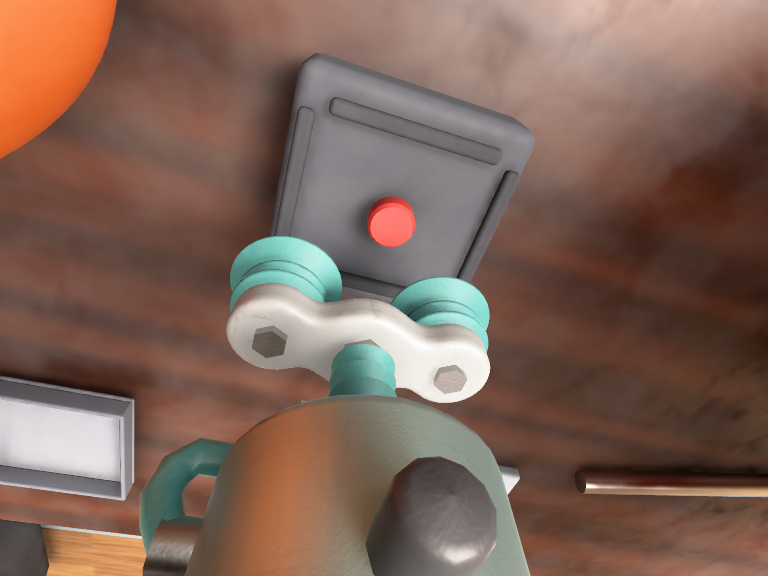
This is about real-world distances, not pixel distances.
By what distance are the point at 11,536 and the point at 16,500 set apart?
1644 millimetres

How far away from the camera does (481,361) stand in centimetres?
11.4

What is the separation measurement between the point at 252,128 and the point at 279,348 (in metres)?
0.12

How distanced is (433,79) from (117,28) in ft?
0.40

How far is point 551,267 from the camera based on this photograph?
0.743ft

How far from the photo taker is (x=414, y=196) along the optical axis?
16.9 centimetres

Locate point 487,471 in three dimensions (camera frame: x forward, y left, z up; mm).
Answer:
(66, -16, -28)

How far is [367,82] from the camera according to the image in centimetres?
14.8

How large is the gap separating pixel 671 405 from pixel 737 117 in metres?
0.18

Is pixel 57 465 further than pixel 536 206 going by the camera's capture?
Yes

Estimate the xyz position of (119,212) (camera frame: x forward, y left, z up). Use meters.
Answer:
(0.203, 0.124, 0.035)

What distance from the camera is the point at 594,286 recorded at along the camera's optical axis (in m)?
0.23

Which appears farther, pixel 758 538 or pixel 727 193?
pixel 758 538

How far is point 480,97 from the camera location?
0.593ft

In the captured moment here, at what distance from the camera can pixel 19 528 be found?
148.1 cm

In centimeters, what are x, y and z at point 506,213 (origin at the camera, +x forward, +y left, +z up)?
(20.9, -5.9, 3.6)

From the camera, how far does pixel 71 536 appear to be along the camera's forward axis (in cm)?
167.1

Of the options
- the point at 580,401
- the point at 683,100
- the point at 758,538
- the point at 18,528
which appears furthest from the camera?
the point at 18,528

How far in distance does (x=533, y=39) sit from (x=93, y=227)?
8.34 inches

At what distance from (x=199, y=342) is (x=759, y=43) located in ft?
0.96

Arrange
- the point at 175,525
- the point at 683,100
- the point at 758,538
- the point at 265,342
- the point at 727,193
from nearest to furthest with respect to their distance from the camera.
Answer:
1. the point at 175,525
2. the point at 265,342
3. the point at 683,100
4. the point at 727,193
5. the point at 758,538

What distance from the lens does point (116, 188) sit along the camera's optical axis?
197 mm

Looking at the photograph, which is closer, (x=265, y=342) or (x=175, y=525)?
(x=175, y=525)
